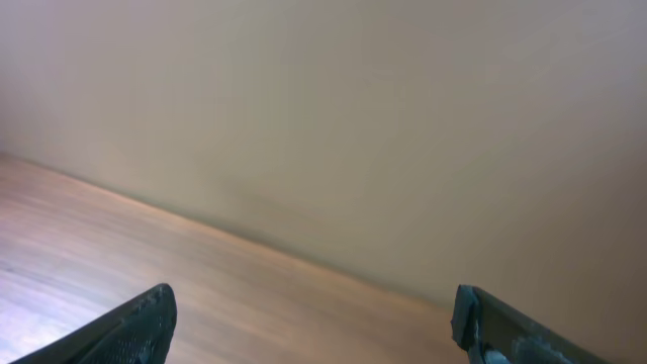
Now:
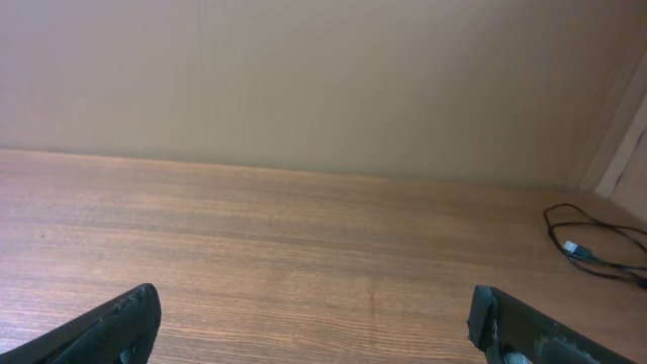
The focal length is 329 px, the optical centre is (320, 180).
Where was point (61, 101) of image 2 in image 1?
[141, 161]
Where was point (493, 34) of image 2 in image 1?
[585, 201]
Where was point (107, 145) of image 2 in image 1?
[173, 202]
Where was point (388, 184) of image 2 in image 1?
[422, 316]
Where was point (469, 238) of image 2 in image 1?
out of view
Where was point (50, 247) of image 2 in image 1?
hidden
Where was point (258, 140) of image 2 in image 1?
[302, 233]
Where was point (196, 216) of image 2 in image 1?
[223, 326]
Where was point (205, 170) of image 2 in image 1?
[249, 252]
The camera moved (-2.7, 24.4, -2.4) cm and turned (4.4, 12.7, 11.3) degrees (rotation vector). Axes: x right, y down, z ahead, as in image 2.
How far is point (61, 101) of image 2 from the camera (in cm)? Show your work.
In image 1: (141, 161)
Lens distortion: small
Without the rotation = (141, 161) rotated by (-4.4, -12.7, -11.3) degrees = (34, 235)
Parallax in y = 235 − 101 = 134 px
Pixels from centre = 235 − 180 = 55 px
Depth = (focal length × move down − pixels from centre × move ahead) ÷ parallax = (329 × 24.4 − 55 × (-2.4)) ÷ 134 = (8027.6 − (-132)) ÷ 134 = 8159.6 ÷ 134 = 60.9 cm
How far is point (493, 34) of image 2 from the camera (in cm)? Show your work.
In image 1: (585, 201)
Lens distortion: small
Without the rotation = (585, 201) rotated by (-4.4, -12.7, -11.3) degrees = (484, 183)
Parallax in y = 183 − 34 = 149 px
Pixels from centre = 183 − 180 = 3 px
Depth = (focal length × move down − pixels from centre × move ahead) ÷ parallax = (329 × 24.4 − 3 × (-2.4)) ÷ 149 = (8027.6 − (-7.2)) ÷ 149 = 8034.8 ÷ 149 = 53.9 cm
